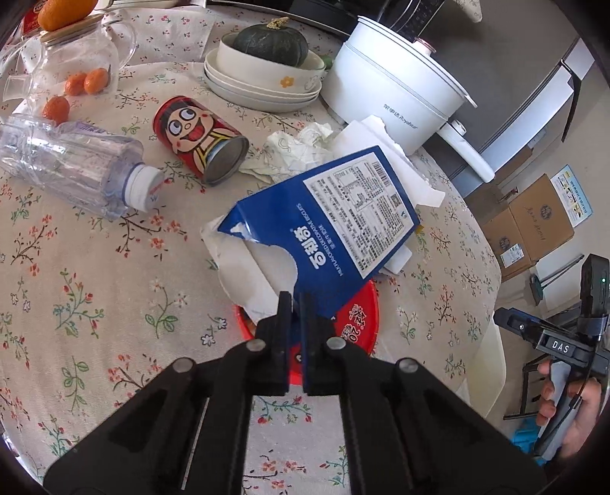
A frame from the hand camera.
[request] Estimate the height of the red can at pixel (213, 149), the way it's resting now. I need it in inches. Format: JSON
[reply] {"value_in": 1.9}
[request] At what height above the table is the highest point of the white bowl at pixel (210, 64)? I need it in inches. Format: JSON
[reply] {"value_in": 1.9}
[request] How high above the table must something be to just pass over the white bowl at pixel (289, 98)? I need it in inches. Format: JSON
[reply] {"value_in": 1.5}
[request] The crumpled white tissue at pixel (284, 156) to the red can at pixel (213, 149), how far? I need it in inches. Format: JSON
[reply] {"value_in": 2.5}
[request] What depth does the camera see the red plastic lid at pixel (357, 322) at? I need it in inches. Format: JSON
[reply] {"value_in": 6.7}
